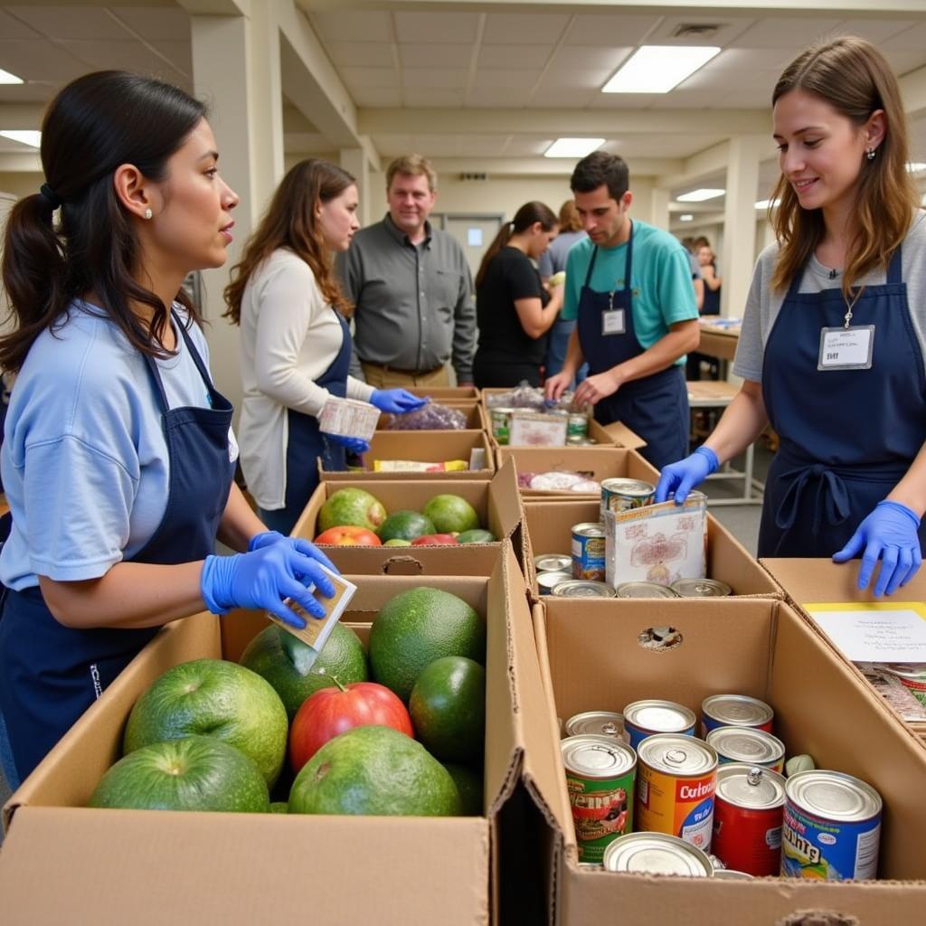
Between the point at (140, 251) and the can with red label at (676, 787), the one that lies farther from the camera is the point at (140, 251).
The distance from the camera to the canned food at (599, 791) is 3.9ft.
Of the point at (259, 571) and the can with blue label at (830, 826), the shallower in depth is the can with blue label at (830, 826).
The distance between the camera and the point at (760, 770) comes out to 4.1ft.
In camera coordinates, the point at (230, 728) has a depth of 4.0ft.
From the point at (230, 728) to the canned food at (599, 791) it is 1.2ft.
